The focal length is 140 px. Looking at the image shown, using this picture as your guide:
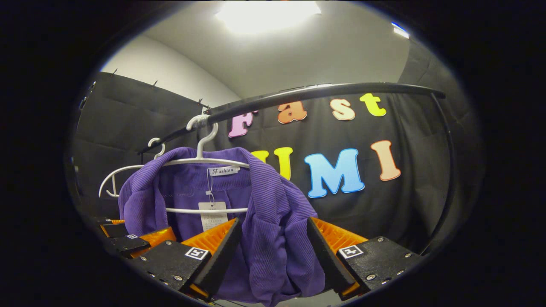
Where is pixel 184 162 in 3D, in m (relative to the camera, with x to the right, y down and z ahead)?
(-0.146, 0.011, 0.191)

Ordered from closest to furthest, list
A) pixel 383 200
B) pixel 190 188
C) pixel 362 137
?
1. pixel 190 188
2. pixel 383 200
3. pixel 362 137

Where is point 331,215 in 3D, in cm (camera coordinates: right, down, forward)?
(33.6, 39.5, 68.2)

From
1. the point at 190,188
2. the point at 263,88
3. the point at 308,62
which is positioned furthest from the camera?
the point at 263,88

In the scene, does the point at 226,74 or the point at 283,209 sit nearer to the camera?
the point at 283,209

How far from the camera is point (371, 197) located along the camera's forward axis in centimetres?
63.2

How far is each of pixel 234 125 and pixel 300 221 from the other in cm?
102.6

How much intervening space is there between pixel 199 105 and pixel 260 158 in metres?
0.99

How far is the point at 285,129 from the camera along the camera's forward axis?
96.3 cm

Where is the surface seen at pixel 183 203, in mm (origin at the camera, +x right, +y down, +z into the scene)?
(-157, 91, 185)

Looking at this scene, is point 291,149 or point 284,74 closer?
point 291,149

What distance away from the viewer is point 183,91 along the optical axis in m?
1.38

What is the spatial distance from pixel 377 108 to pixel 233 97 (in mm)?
2664

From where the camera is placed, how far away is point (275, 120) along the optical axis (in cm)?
100.6

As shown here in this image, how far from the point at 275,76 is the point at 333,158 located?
2.28 meters

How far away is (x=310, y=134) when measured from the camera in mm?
894

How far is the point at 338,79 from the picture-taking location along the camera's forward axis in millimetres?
2172

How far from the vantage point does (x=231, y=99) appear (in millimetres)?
2545

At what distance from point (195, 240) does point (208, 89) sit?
246.7cm

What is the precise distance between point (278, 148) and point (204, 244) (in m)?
0.87

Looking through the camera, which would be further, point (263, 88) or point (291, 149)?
point (263, 88)

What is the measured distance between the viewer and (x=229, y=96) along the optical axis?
8.118 feet

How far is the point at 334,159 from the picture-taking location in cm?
79.0
